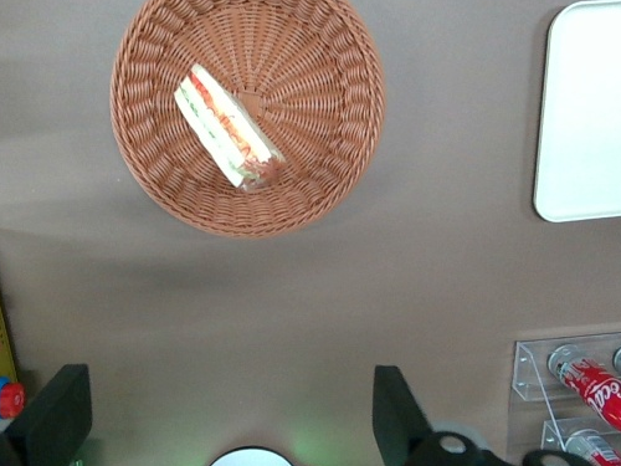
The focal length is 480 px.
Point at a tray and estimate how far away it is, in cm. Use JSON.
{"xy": [604, 113], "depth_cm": 59.6}
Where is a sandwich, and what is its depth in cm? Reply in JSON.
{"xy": [227, 128], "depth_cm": 48.3}
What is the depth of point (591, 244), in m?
0.651
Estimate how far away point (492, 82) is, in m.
0.580
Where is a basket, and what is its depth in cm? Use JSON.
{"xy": [318, 26], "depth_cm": 52.8}
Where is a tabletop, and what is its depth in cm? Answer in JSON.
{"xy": [430, 275], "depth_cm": 65.1}
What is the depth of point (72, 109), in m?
0.561
